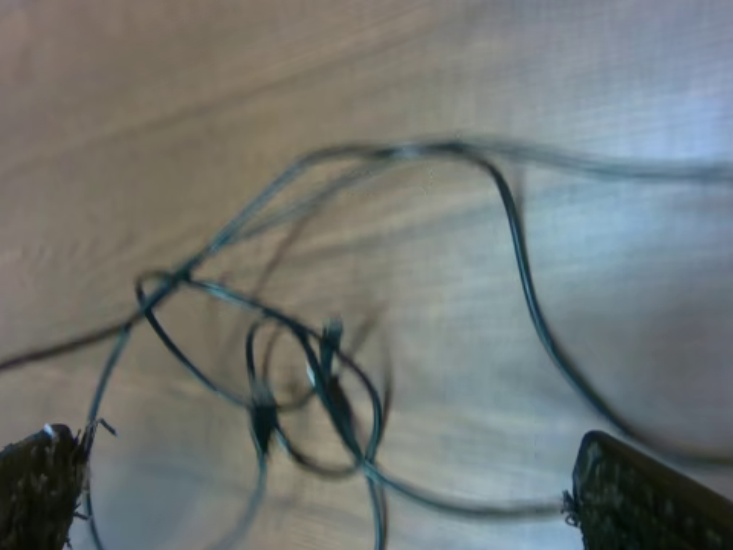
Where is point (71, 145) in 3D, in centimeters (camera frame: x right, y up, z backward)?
(-27.9, 12.2, -44.8)

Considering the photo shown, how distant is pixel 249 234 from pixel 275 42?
0.13m

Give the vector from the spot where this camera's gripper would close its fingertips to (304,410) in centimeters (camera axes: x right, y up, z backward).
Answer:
(-3.5, -5.5, -23.2)

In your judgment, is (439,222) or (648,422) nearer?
(648,422)

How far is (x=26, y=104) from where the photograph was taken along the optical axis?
486 mm

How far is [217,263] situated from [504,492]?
24.0 cm

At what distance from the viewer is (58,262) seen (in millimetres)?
463

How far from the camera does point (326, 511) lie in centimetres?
32.1

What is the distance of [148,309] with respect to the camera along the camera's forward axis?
1.311 feet

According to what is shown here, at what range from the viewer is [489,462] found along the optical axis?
10.64 inches

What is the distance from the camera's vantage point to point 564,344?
0.25m

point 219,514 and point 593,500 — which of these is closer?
point 593,500

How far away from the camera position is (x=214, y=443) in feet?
1.21

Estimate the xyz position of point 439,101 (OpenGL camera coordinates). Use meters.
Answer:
(0.040, 0.096, -0.277)

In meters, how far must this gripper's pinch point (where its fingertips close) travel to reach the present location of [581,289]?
0.19

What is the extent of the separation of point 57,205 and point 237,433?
29.6 cm

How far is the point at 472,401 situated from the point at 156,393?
0.865 ft

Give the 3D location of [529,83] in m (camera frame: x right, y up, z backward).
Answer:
(0.082, 0.097, -0.255)

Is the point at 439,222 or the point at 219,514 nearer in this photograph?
the point at 439,222

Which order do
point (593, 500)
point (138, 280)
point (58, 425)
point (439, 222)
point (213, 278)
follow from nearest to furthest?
point (593, 500)
point (439, 222)
point (213, 278)
point (138, 280)
point (58, 425)

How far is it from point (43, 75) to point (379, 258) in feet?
1.36

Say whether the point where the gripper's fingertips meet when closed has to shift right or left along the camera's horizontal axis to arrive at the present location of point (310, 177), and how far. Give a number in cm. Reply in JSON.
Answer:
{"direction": "left", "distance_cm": 3.0}

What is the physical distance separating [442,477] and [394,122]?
20.5 centimetres

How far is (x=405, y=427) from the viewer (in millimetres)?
293

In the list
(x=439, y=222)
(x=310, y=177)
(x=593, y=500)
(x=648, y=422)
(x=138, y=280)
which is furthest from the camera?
(x=138, y=280)

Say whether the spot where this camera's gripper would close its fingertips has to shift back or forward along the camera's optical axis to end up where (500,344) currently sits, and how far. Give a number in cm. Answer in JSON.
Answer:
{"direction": "forward", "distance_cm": 17.1}

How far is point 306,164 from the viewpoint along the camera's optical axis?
321 mm
